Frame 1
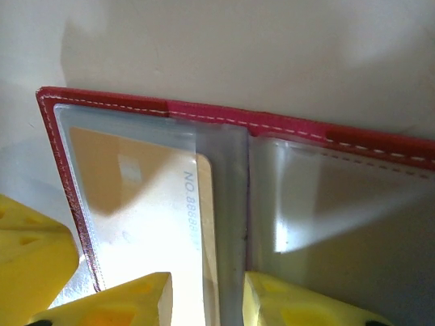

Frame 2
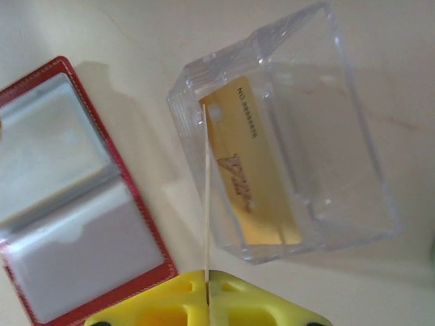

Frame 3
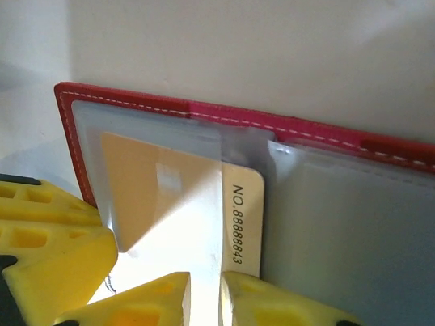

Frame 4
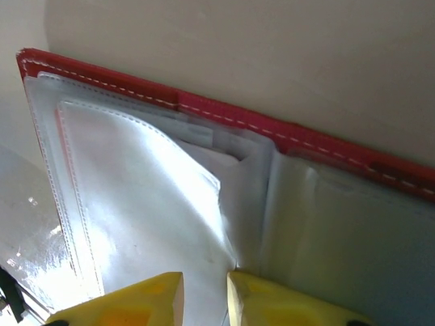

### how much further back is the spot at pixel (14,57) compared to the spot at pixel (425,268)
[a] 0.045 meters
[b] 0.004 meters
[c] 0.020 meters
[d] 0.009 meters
[a] 0.045 meters

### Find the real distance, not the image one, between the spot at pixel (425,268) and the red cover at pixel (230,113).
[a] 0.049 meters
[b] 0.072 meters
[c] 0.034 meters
[a] 0.049 meters

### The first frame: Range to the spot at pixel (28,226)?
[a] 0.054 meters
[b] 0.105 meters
[b] 0.105 meters

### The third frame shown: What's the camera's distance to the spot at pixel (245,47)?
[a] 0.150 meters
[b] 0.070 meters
[b] 0.070 meters

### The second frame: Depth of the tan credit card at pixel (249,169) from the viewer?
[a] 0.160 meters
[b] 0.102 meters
[a] 0.160 meters

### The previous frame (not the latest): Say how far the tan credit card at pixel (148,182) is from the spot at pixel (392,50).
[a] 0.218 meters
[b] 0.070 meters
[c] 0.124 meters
[b] 0.070 meters

